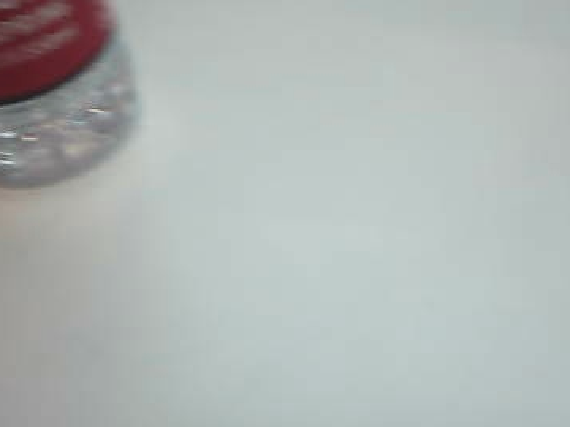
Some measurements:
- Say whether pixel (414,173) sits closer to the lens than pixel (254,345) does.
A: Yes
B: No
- B
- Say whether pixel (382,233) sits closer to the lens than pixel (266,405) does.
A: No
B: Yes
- A
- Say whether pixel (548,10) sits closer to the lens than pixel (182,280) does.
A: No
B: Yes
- A
